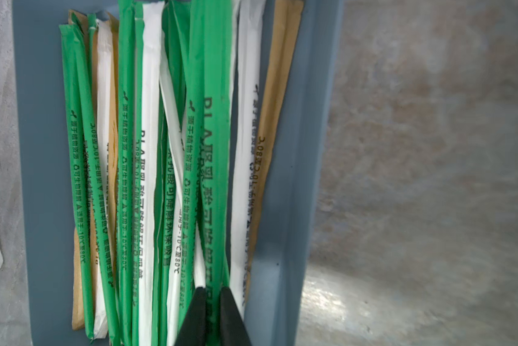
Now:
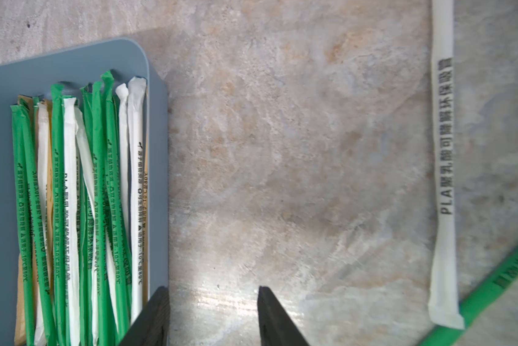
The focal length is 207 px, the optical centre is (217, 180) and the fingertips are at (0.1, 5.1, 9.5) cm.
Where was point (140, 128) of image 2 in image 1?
[258, 60]
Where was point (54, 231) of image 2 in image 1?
[119, 209]
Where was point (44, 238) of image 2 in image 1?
[106, 215]
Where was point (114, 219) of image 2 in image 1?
[209, 207]
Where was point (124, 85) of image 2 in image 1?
out of view
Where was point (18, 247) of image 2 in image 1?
[74, 221]
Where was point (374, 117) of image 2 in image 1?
out of view
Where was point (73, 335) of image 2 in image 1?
[142, 341]
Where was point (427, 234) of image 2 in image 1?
out of view
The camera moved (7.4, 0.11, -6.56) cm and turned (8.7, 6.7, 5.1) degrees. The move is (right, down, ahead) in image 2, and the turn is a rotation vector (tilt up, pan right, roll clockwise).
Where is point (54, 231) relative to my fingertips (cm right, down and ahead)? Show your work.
Match in image 1: (119, 209)
Lens distortion: small
With the camera's turn undone = (119, 209) rotated by (-8.7, -6.7, -5.1) degrees = (88, 256)
Shift in x = 88 - 54 = 34 px
Pixels from centre = 88 - 217 = -129 px
Depth = (focal length · move right - pixels from centre · move ahead) / shift = (207 · 7.4 - (-129) · (-6.56)) / 34 = (1531.8 - 846.24) / 34 = 685.56 / 34 = 20.2 cm
Right of the camera ≈ -16.0 cm
Down from the camera ≈ 4.6 cm
Offset = (right, down, depth) - fingertips = (-16.0, 4.6, 20.2) - (0.1, 5.1, 9.5) = (-16.1, -0.5, 10.7) cm
Between the fingers? no
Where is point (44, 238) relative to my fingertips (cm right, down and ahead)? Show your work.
Match in image 1: (106, 215)
Lens distortion: small
With the camera's turn undone = (106, 215) rotated by (-8.7, -6.7, -5.1) degrees = (72, 265)
Shift in x = 72 - 44 = 28 px
Pixels from centre = 72 - 217 = -145 px
Depth = (focal length · move right - pixels from centre · move ahead) / shift = (207 · 7.4 - (-145) · (-6.56)) / 28 = (1531.8 - 951.2) / 28 = 580.6 / 28 = 20.7 cm
Right of the camera ≈ -17.3 cm
Down from the camera ≈ 5.4 cm
Offset = (right, down, depth) - fingertips = (-17.3, 5.4, 20.7) - (0.1, 5.1, 9.5) = (-17.4, 0.3, 11.2) cm
Between the fingers? no
